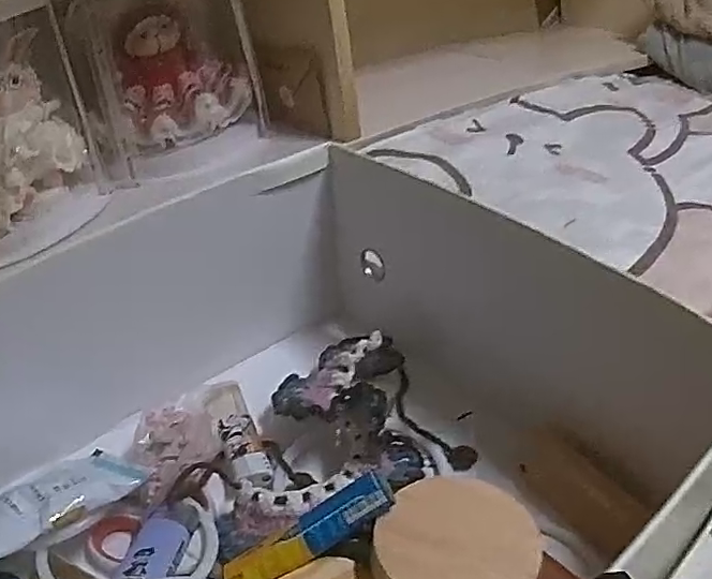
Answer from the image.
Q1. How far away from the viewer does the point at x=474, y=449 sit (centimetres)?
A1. 31 cm.

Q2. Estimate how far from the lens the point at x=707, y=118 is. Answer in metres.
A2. 0.73 m.

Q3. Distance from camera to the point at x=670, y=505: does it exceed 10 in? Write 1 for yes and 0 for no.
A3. 0

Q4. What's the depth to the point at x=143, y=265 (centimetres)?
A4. 32 cm.

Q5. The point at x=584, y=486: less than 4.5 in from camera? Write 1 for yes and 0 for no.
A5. 0

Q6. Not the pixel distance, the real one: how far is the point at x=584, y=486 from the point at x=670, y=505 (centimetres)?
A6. 12 cm.

